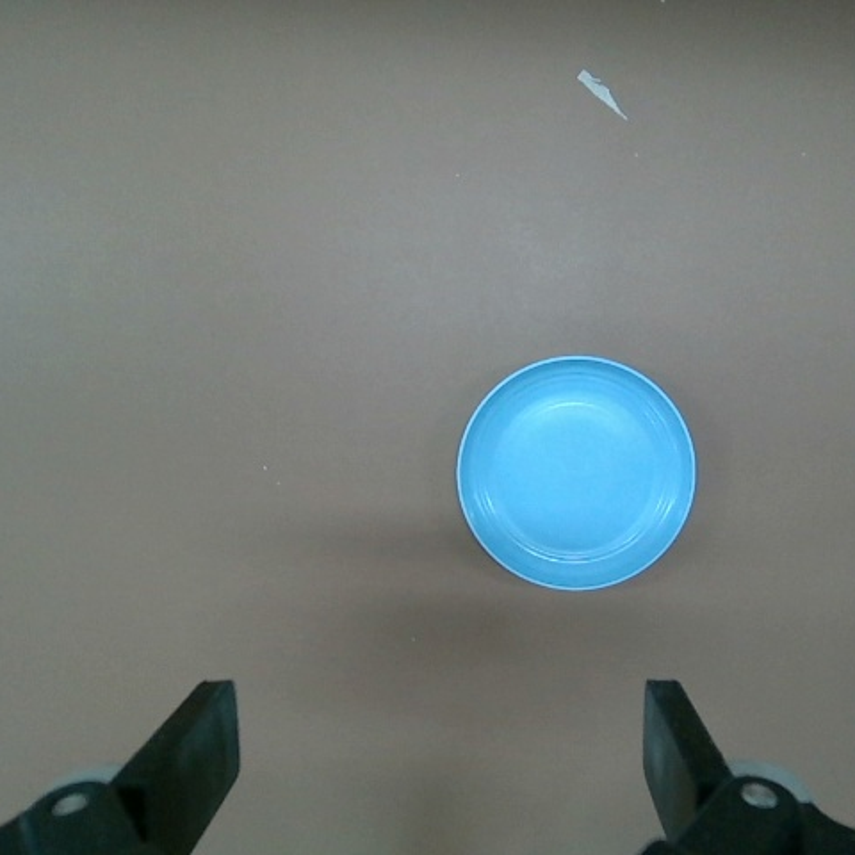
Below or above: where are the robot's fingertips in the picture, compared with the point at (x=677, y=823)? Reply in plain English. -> The robot's fingertips appear above the point at (x=677, y=823) in the picture.
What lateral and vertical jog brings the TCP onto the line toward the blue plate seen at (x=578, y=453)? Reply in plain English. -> 9 cm to the right and 1 cm up to line up with the blue plate seen at (x=578, y=453).
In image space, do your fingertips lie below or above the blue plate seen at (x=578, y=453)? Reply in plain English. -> In the 2D image, the fingertips are below the blue plate seen at (x=578, y=453).
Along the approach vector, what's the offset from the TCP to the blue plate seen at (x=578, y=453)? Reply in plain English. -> 43 cm more.
